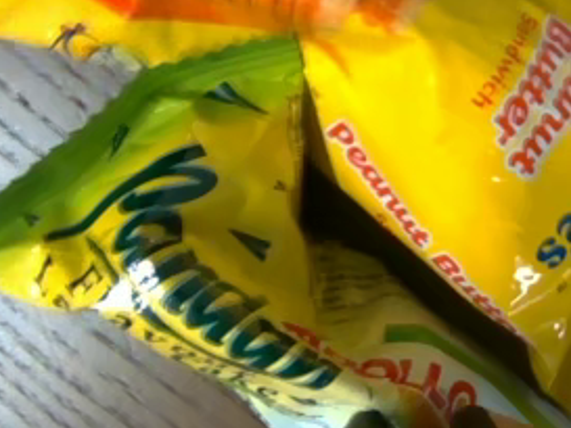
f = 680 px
In terms of distance to the camera, between the point at (x=170, y=276) and the point at (x=3, y=314) the larger belongs to the point at (x=3, y=314).
The image puts the point at (x=210, y=36) at a depth of 106mm.
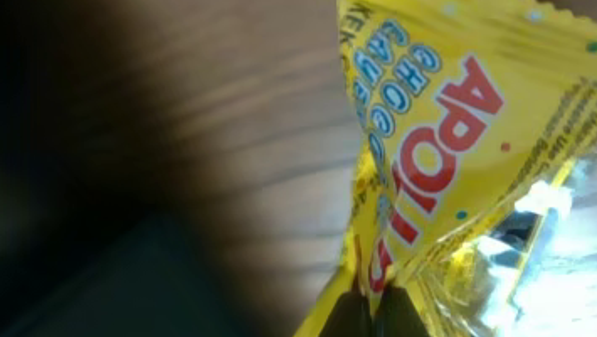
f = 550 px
In terms of distance to the camera, between the point at (x=290, y=230) and the point at (x=453, y=53) the larger belongs to the point at (x=290, y=230).
The image puts the point at (x=411, y=91) at a depth of 87mm.
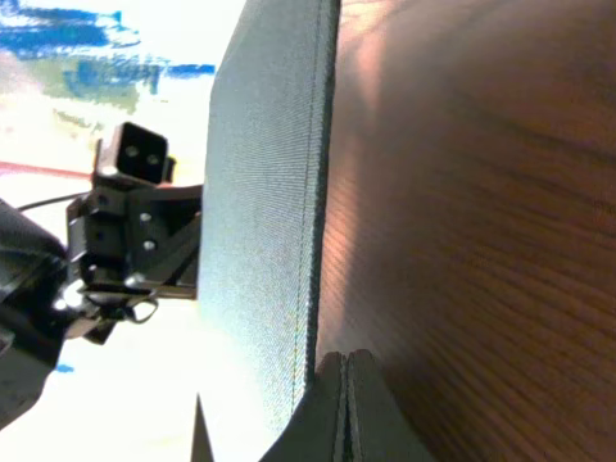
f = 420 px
In terms of distance to the camera, between the point at (x=154, y=57) and the point at (x=424, y=75) the larger belongs to the point at (x=154, y=57).
The image puts the point at (x=443, y=222) at a depth of 188mm.
